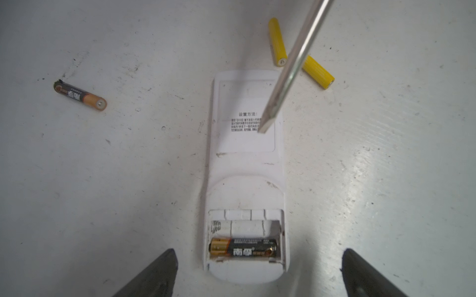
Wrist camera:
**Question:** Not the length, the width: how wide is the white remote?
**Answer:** 2.2in.

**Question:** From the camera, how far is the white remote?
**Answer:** 4.8in.

